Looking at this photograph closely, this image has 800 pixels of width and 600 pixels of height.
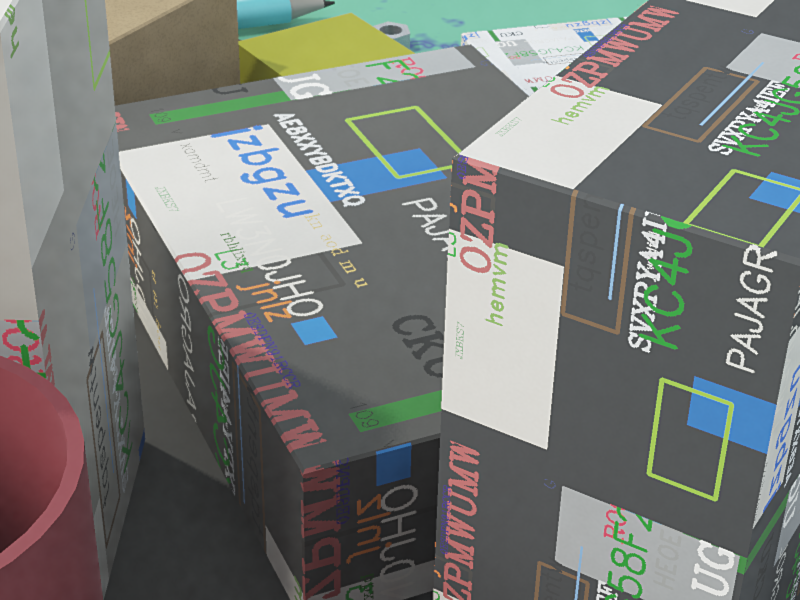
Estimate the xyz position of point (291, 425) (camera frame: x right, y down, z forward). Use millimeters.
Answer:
(-27, 31, 390)

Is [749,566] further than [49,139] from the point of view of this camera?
No

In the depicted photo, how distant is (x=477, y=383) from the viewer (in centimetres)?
28.4

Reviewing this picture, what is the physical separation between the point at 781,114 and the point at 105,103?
0.184 metres

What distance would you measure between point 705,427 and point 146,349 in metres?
0.279

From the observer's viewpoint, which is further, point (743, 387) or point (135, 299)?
point (135, 299)

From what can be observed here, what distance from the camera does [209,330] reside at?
43.3cm

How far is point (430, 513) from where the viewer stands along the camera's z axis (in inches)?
15.79

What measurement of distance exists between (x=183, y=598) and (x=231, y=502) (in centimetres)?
3.9

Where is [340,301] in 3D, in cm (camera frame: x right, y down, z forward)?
(-1.7, 0.0, 43.6)

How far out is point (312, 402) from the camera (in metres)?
0.398

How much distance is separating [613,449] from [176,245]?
21.5cm

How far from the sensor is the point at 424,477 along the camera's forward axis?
393mm

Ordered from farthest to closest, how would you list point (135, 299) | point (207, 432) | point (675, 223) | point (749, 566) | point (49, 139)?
point (135, 299), point (207, 432), point (49, 139), point (749, 566), point (675, 223)

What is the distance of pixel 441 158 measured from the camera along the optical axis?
0.505 metres

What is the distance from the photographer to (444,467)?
0.300m

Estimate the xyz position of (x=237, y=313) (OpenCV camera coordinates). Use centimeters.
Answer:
(-4.5, 0.4, 43.0)

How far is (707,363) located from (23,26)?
15.2 cm

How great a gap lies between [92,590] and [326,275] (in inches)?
6.58

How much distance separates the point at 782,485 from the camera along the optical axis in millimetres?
278

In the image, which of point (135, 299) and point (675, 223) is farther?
point (135, 299)

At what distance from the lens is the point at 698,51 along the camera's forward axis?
0.978ft

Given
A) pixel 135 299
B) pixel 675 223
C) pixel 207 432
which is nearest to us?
pixel 675 223
